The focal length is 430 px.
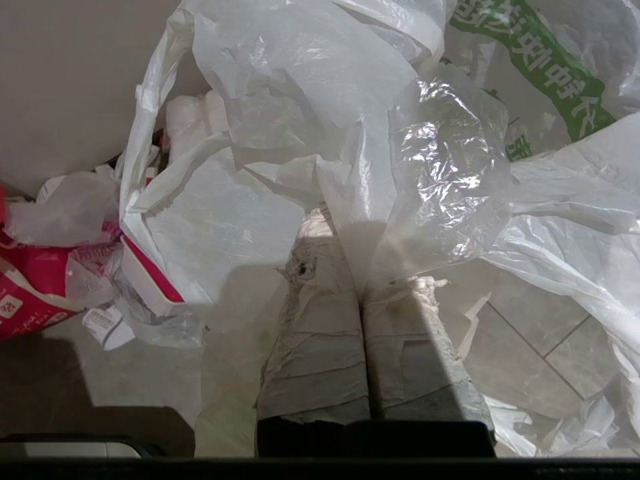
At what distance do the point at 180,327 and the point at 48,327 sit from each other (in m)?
0.275

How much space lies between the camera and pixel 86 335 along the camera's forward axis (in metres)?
0.761

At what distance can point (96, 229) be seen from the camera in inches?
28.11

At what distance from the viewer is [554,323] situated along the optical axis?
73.0 centimetres

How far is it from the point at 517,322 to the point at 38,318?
0.808m

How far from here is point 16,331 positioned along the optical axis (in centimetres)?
68.8

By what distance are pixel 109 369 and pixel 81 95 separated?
1.564 feet

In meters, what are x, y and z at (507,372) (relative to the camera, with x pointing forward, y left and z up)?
(0.700, -0.305, -0.215)

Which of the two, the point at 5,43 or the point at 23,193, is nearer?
the point at 5,43

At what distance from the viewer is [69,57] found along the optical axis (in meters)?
0.675

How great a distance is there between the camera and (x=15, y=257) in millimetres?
669

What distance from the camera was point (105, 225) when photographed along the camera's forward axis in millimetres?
731

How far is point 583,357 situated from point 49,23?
38.70 inches

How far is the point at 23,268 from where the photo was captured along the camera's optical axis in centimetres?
67.7

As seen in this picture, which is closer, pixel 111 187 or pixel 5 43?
pixel 5 43

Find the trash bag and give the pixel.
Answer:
[417,153]

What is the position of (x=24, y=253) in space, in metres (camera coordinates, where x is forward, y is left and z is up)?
(0.680, 0.478, -0.022)
